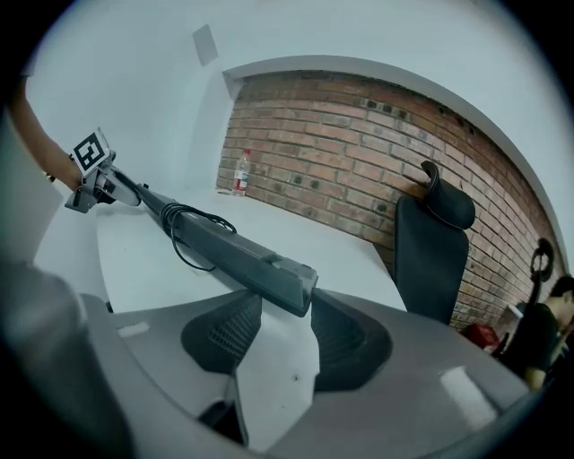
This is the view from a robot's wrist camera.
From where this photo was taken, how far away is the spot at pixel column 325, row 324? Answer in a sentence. It's roughly 78 millimetres from the lens.
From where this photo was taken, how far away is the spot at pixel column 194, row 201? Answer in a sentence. It's roughly 414 millimetres from the lens.
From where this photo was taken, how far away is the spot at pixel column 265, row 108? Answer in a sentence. It's roughly 560 millimetres from the lens.
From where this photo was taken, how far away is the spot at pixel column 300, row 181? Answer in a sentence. It's roughly 573 millimetres from the lens.
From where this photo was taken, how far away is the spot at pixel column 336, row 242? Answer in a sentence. It's roughly 404 millimetres from the lens.
